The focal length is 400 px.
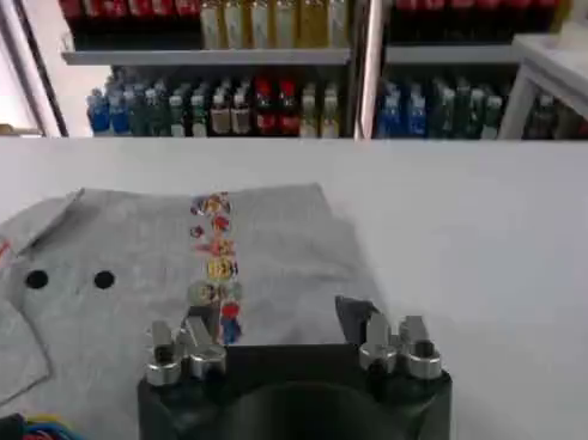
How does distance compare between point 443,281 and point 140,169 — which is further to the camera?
point 140,169

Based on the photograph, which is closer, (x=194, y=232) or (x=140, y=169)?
(x=194, y=232)

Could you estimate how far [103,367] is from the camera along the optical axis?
0.789 feet

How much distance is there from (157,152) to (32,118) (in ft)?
6.52

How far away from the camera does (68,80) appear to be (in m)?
1.92

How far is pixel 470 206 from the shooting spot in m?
0.39

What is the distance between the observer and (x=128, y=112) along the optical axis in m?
1.29

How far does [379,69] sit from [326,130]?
0.27 metres

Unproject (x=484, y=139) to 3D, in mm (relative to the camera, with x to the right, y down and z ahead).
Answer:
(582, -247, 1249)

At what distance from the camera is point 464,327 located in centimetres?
27.2

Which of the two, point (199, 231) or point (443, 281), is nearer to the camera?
point (443, 281)

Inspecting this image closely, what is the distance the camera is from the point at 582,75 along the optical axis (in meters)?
0.71

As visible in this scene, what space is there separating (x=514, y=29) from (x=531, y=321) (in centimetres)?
111.1

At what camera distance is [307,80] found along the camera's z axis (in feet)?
4.45

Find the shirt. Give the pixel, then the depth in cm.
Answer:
(125, 269), 31.4 cm

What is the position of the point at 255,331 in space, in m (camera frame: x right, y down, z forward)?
(-0.026, 0.076, 0.266)

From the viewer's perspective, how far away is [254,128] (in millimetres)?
1311

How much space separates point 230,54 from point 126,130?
1.520ft
